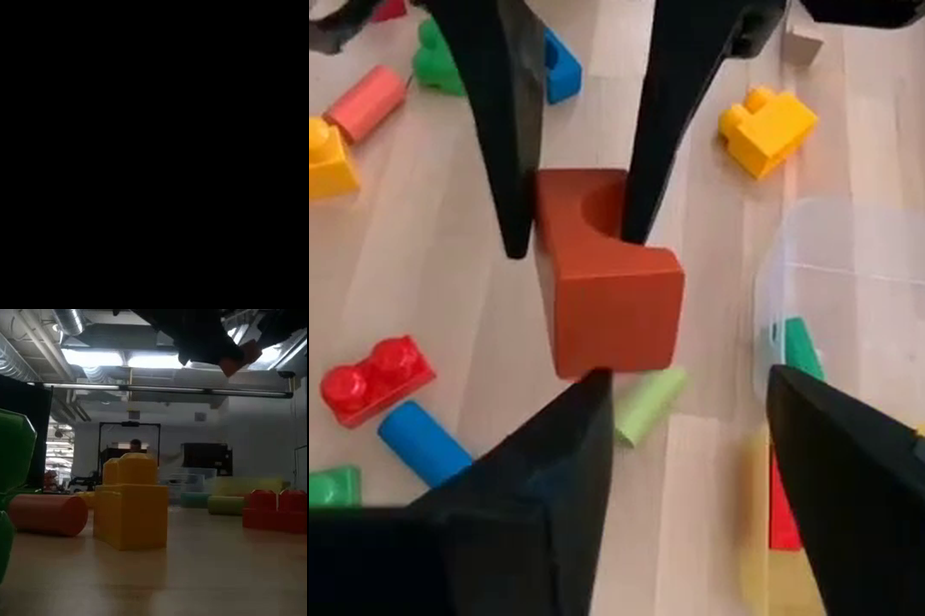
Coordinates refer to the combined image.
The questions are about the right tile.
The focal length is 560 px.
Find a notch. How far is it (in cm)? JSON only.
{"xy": [554, 206], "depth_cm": 14.8}
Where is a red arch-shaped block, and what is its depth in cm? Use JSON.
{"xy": [606, 291], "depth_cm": 12.4}
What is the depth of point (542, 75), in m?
0.173
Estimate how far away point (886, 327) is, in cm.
43.2
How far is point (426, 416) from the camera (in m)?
0.346
